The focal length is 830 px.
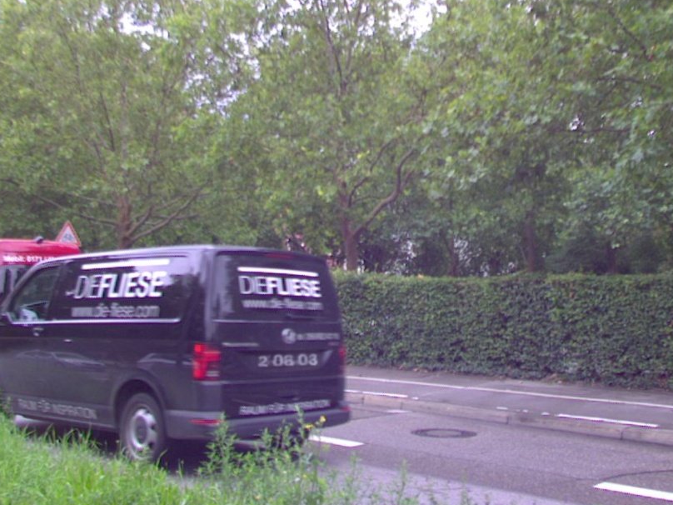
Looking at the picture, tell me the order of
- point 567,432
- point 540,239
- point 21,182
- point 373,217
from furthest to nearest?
point 540,239 > point 21,182 > point 373,217 > point 567,432

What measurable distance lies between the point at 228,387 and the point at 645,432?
5461 mm

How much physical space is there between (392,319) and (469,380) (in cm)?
801

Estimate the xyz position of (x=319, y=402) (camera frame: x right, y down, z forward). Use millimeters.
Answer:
(-126, 1135, 6440)

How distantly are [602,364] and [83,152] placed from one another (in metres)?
21.9

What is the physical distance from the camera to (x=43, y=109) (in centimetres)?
3196

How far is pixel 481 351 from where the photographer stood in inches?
610

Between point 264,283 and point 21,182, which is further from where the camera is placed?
point 21,182

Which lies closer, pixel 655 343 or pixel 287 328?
pixel 287 328

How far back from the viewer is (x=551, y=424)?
1031 centimetres

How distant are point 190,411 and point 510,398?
680 centimetres

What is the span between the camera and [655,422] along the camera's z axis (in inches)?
398

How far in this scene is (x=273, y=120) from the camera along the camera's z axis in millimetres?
23992

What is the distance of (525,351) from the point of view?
14694 millimetres

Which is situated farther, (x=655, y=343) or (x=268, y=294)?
(x=655, y=343)

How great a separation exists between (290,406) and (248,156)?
57.8 ft

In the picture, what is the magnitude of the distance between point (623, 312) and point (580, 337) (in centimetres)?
85

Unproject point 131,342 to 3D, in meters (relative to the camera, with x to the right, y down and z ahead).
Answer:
(-1.78, 0.76, 7.36)

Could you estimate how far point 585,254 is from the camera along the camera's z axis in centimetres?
4542

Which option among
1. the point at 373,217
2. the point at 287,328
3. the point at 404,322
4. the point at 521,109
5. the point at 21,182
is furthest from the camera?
the point at 21,182

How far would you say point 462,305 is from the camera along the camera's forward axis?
16.1 metres

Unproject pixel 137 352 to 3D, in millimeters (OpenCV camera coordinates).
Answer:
(-1747, 856, 7411)

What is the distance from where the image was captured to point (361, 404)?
6669mm
